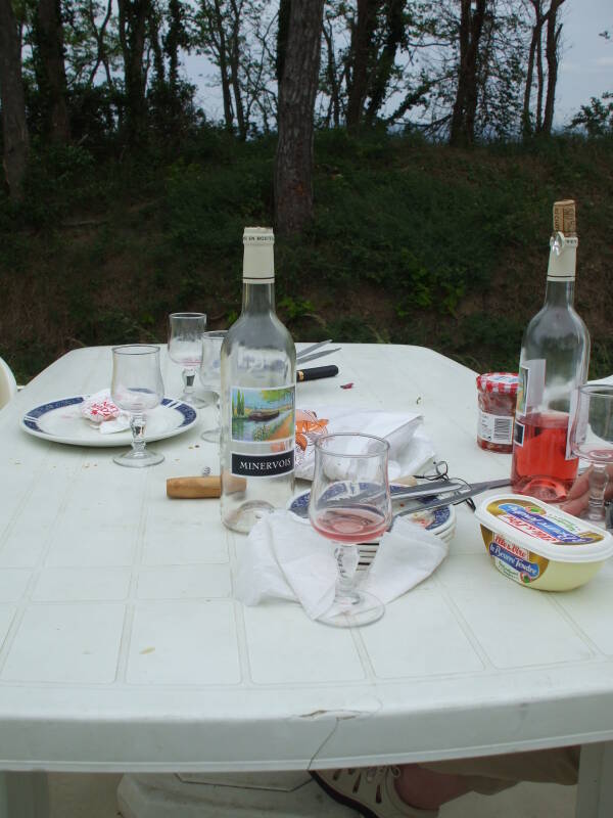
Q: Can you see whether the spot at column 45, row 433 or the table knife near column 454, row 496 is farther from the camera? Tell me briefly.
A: The spot at column 45, row 433 is the more distant one.
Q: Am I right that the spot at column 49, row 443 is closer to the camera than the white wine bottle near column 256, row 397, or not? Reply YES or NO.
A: NO
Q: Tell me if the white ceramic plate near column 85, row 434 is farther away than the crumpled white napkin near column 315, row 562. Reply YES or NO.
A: YES
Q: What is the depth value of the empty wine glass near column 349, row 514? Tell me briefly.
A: Depth: 963 millimetres.
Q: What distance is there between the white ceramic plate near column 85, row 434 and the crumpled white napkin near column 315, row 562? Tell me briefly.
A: Estimated: 484 millimetres.
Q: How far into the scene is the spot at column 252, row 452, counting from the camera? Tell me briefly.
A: It's roughly 1104 millimetres from the lens.
